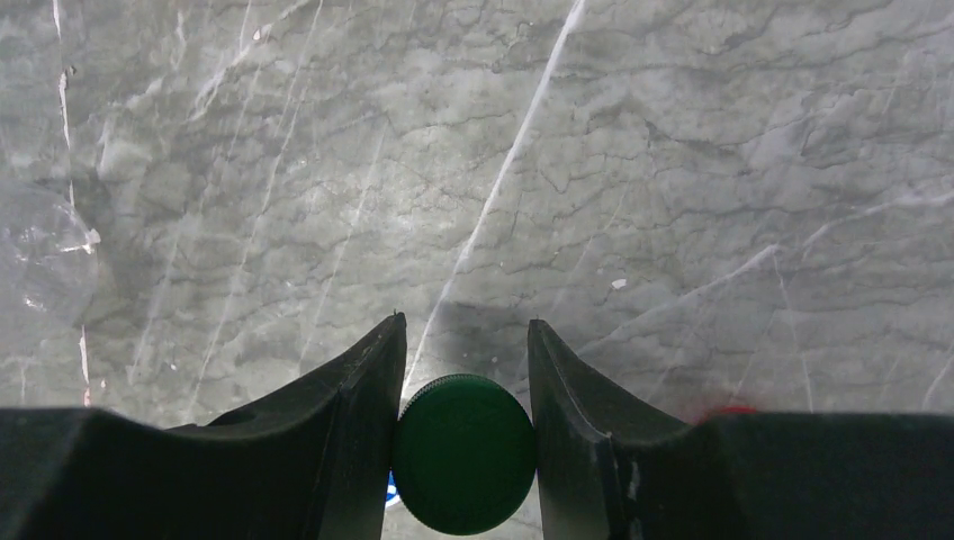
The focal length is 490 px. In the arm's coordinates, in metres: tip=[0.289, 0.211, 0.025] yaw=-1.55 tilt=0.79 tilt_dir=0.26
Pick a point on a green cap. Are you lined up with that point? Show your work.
Green cap: at (465, 443)
Spot straight below the gripper: (480, 318)
Offset right in the image ~ 0.009 m (measured in the arm's xy plane; from this camera angle, the point appears left of the landing spot)
Offset up in the image ~ -0.020 m
Image right, in the arm's axes = (cos(yaw), sin(yaw)) = (cos(-1.55), sin(-1.55)) = (0.021, -1.000)
Image up, in the arm's axes = (-sin(yaw), cos(yaw)) = (1.000, 0.021)
Move = offset right * image right + offset up * image up = 0.009 * (0.021, -1.000) + (-0.020) * (1.000, 0.021) = (-0.020, -0.009) m
Target = tip + move = (0.289, 0.211) + (-0.020, -0.009) = (0.269, 0.202) m
Length of the move = sqrt((-0.020)**2 + (-0.009)**2) = 0.022 m
Lined up (within 0.02 m)? 0.022 >= 0.02, so no
